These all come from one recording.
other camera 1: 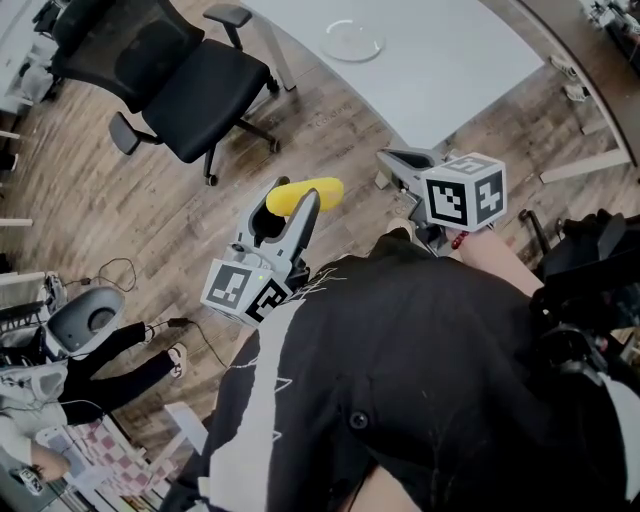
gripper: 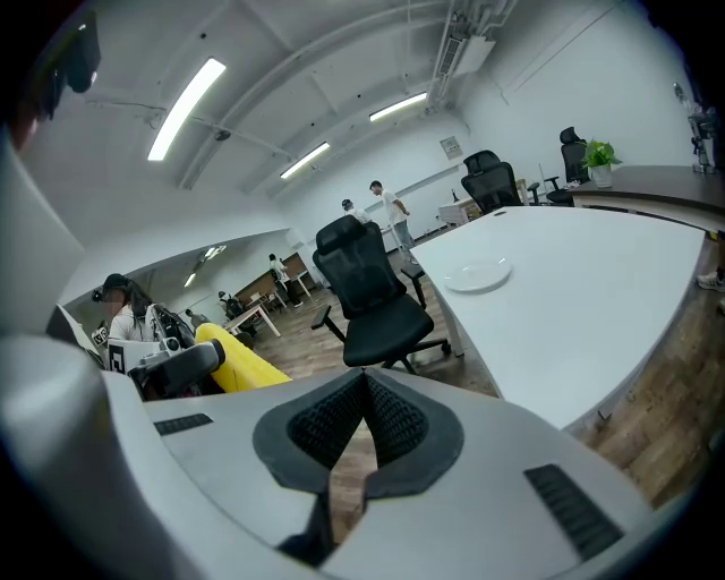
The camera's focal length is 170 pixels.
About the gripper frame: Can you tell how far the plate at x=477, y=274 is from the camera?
0.34 metres.
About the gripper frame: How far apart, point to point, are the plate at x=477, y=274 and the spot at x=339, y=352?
1.68 metres.
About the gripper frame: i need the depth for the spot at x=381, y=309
1.14 metres.
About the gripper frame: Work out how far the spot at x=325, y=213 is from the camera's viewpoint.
4.64 metres.
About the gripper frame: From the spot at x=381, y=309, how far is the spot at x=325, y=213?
4.28 metres.
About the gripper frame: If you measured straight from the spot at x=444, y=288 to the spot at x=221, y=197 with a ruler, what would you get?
4.45 metres.
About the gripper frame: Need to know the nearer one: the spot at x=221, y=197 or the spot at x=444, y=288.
The spot at x=444, y=288.
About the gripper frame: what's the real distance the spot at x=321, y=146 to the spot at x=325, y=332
3.40 metres.
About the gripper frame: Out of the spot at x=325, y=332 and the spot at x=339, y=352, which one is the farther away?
The spot at x=325, y=332.
